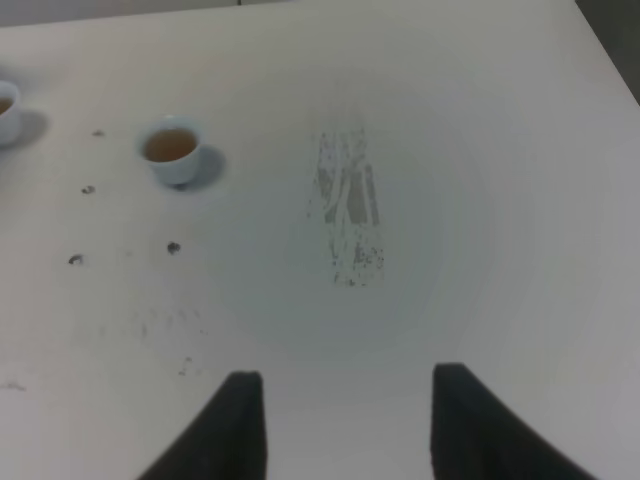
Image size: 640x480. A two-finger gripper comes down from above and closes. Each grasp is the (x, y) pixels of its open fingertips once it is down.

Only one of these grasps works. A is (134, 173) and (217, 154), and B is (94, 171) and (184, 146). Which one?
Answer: A

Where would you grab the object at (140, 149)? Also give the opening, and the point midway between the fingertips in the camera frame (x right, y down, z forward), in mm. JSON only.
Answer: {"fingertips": [[130, 177], [221, 153]], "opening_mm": 77, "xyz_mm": [-123, -64, 514]}

